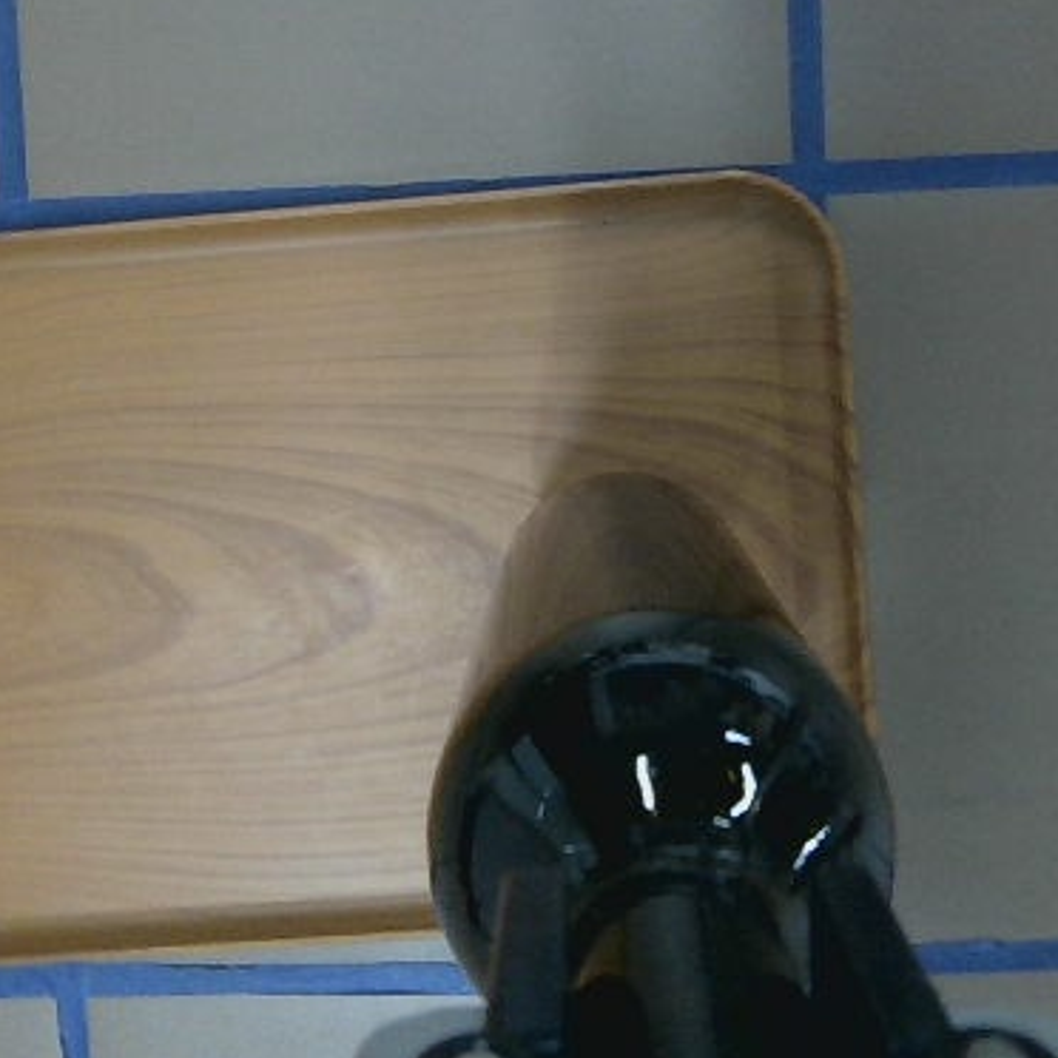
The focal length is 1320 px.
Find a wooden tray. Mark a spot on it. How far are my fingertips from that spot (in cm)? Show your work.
Where the fingertips would meet: pixel (689, 951), depth ≈ 16.0 cm
Wooden tray: pixel (186, 482), depth ≈ 40.7 cm
Ahead = object depth - fingertip depth = 40.7 - 16.0 = 24.7 cm
Right of the fingertips ≈ -13.8 cm
Down from the fingertips ≈ -5.6 cm
Straight-line distance = √(ahead² + right² + down²) = √(24.7² + (-13.8)² + (-5.6)²) = 28.8 cm
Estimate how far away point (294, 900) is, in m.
0.416
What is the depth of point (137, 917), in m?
0.418
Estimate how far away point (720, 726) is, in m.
0.177
